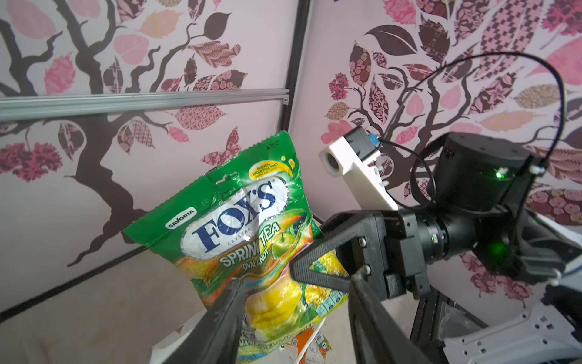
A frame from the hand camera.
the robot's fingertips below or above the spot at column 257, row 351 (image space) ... above
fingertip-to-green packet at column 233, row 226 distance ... 7.9 centimetres
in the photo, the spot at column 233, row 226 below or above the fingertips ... above
